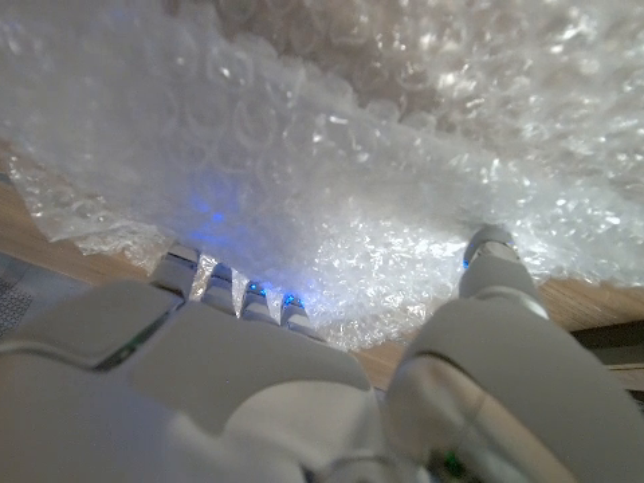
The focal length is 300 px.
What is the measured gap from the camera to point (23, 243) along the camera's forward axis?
0.312m

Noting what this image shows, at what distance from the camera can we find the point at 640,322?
18.8 centimetres

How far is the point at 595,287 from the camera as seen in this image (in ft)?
0.561

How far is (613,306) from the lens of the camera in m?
0.181

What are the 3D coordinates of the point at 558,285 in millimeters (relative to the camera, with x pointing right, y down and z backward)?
(129, 23, -175)

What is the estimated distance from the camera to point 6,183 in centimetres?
20.6

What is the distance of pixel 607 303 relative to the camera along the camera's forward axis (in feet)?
0.593

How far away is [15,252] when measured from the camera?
34.9 cm

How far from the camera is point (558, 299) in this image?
18.7 centimetres

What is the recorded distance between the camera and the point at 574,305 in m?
0.188
